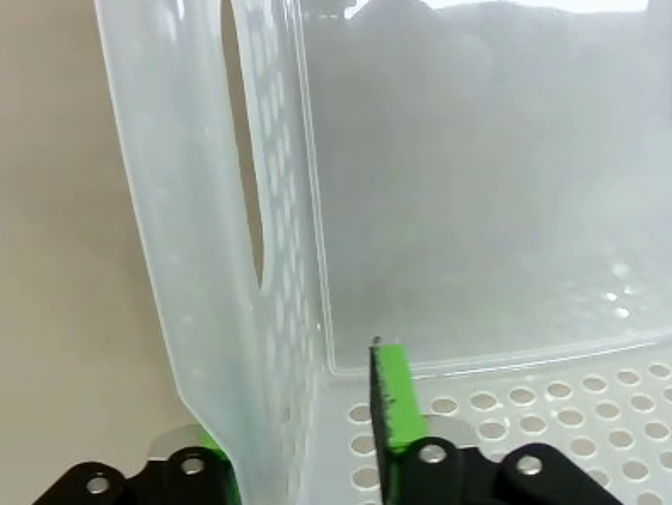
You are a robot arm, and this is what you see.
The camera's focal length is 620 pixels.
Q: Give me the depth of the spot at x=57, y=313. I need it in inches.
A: Roughly 7 in
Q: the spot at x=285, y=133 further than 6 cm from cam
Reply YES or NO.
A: YES
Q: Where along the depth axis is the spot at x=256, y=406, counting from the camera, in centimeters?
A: Roughly 11 cm
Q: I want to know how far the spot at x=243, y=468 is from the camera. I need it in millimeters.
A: Roughly 109 mm
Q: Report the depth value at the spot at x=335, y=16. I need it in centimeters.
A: Roughly 14 cm
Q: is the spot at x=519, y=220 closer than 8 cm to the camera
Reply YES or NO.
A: NO
